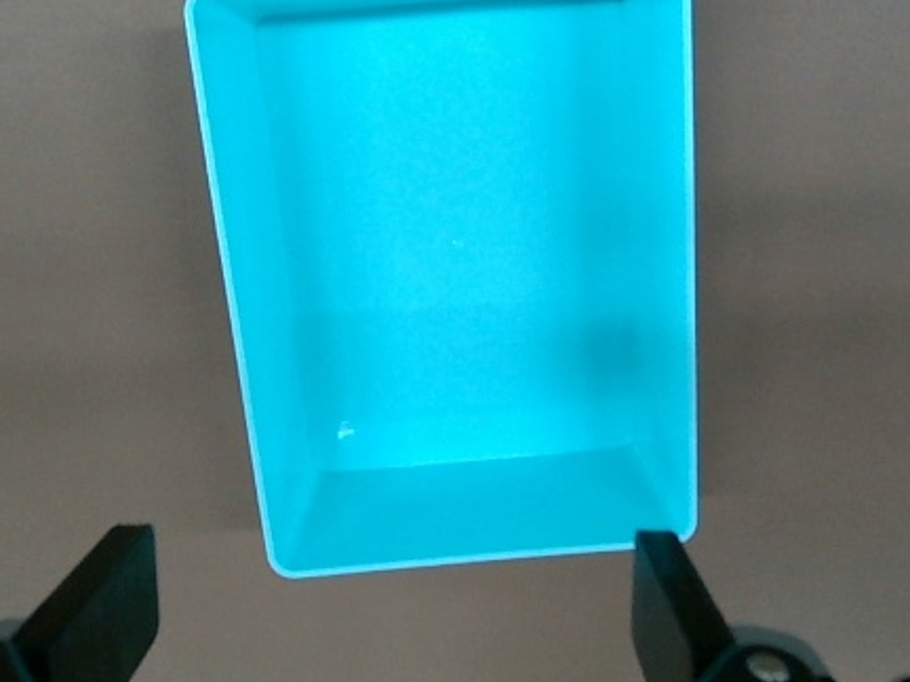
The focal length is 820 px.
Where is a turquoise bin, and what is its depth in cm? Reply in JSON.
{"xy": [447, 144], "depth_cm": 43.9}
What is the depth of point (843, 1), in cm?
42.5
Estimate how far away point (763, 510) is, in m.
0.492
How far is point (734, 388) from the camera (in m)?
0.475
